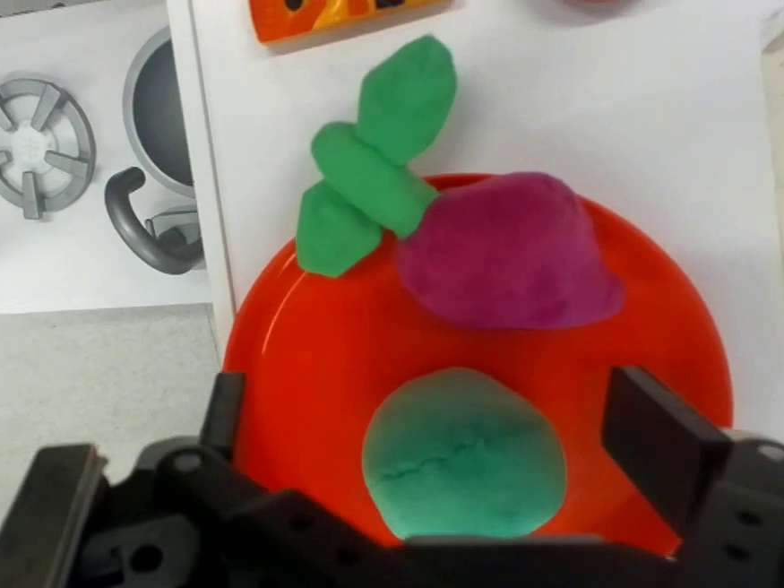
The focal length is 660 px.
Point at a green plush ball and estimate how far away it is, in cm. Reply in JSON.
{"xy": [464, 457], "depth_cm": 20.3}
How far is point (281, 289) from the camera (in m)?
0.254
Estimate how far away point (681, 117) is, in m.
0.223
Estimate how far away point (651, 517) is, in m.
0.243
